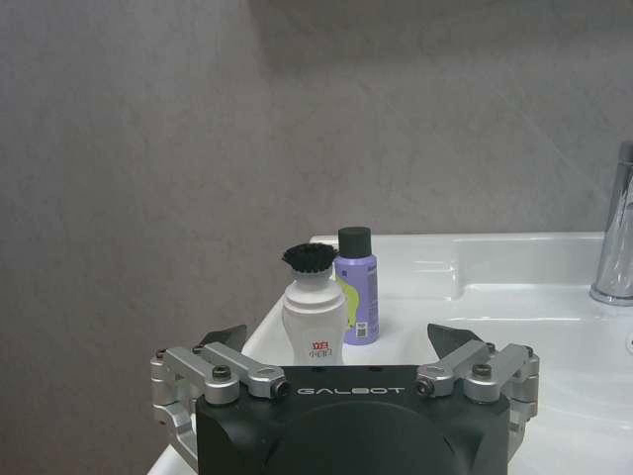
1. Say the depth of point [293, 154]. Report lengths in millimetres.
~581 mm
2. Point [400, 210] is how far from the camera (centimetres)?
~56.8 cm
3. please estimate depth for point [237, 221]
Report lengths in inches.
~24.8 in
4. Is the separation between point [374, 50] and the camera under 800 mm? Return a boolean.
True
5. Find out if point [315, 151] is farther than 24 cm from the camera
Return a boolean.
True
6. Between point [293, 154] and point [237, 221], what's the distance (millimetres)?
~142 mm
